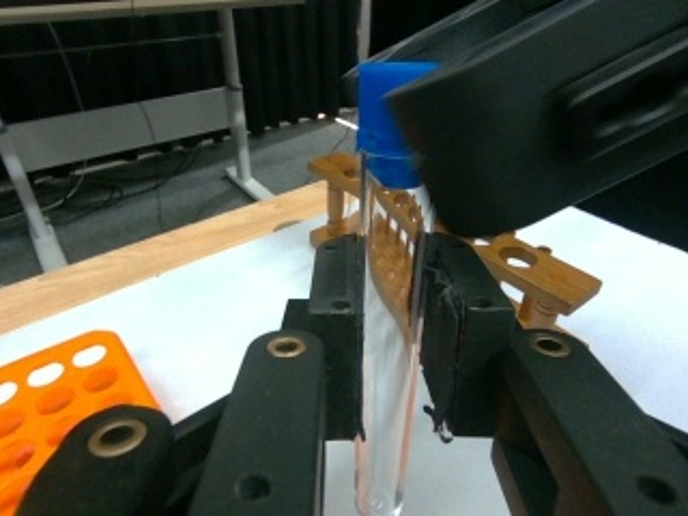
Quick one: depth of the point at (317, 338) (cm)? Around 7.4 centimetres.
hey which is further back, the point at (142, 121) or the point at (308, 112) The point at (308, 112).
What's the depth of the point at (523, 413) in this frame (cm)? Around 6.6 centimetres.
